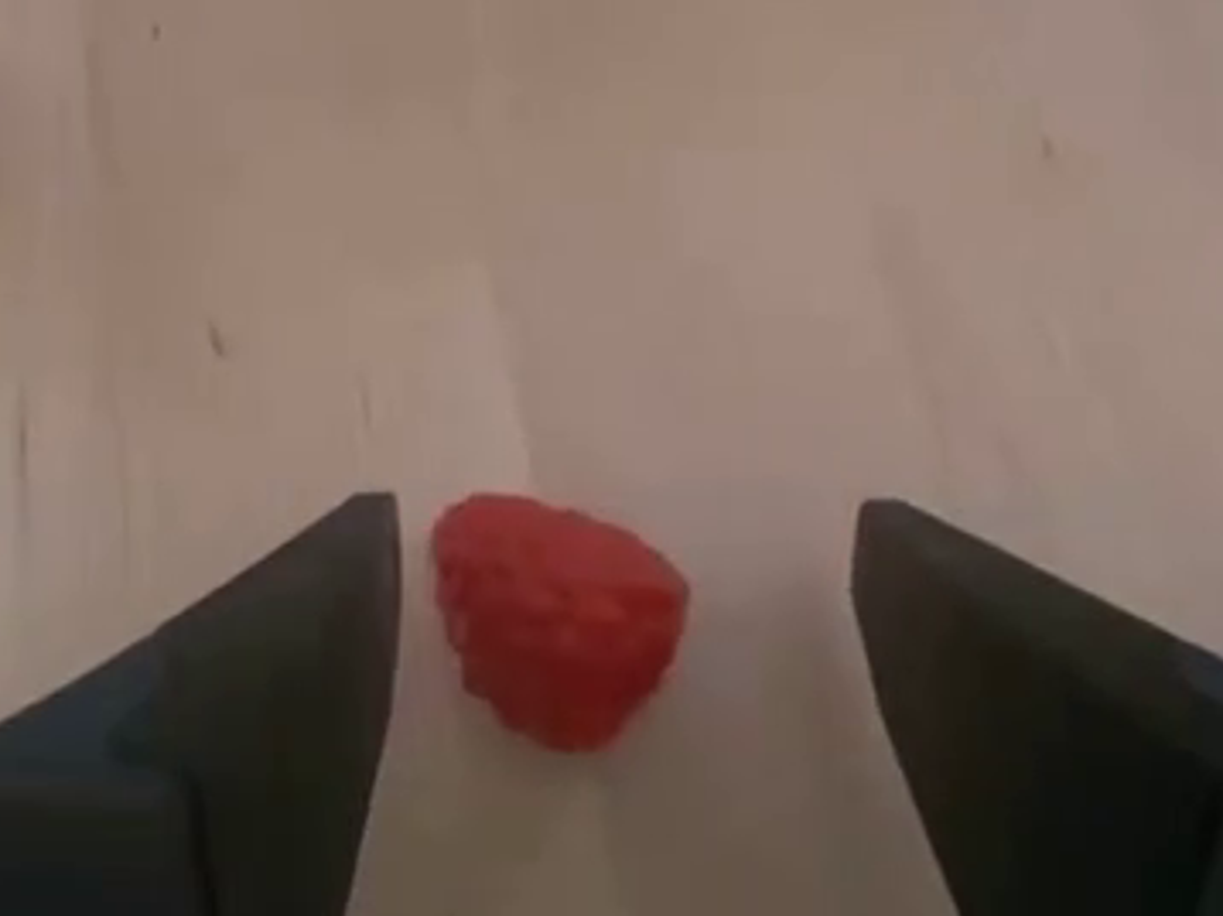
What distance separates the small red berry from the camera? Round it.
approx. 11 cm
